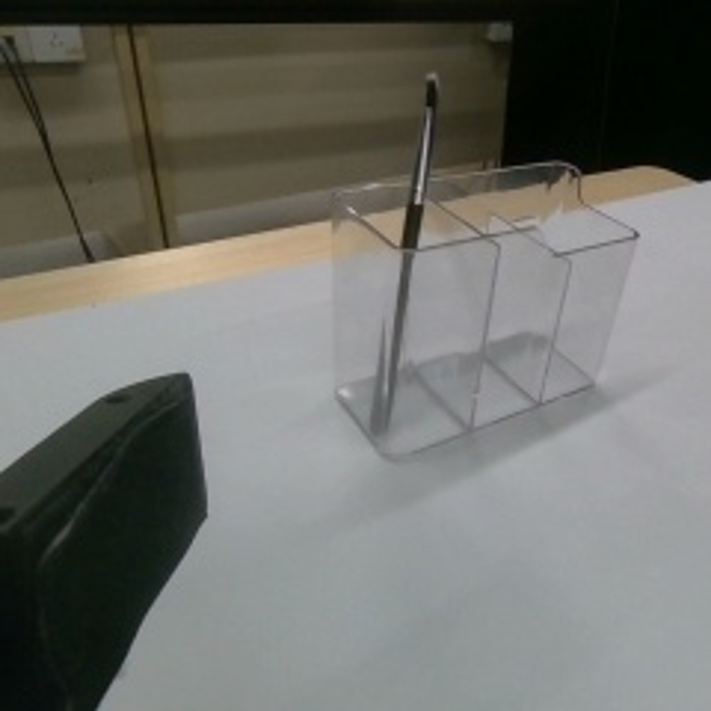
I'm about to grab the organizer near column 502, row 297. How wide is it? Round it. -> about 13cm
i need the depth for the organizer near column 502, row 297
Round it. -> about 26cm
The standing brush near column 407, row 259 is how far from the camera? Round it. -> about 22cm
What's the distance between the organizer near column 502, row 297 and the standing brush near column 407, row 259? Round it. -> about 5cm
